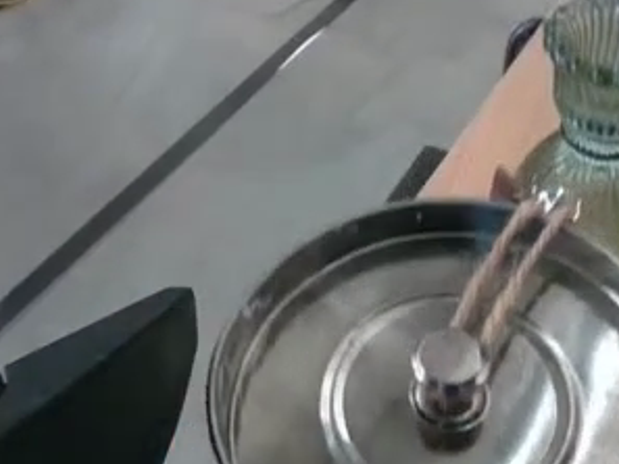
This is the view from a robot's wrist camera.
- lens-to-surface at (113, 19) distance: 2.44 m
- the surface at (40, 73) z distance from camera: 2.25 m
- point-to-point distance the surface at (38, 190)–the surface at (586, 144): 1.87 m
- estimated depth of the surface at (586, 144): 0.17 m
